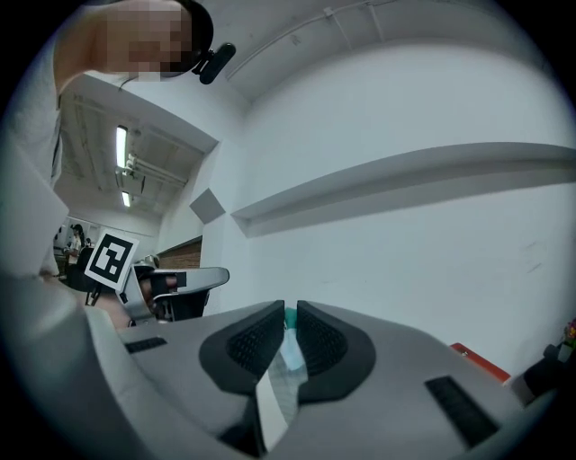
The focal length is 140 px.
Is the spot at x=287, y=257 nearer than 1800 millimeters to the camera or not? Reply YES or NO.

YES

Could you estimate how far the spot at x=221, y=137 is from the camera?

Roughly 101.5 centimeters from the viewpoint.

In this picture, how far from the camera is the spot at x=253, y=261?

Somewhere near 89.6 centimeters.

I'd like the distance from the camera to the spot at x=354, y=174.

52.5 centimeters or so.

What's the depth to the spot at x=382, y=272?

Somewhere near 48.3 centimeters.

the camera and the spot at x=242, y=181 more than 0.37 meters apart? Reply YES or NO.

YES

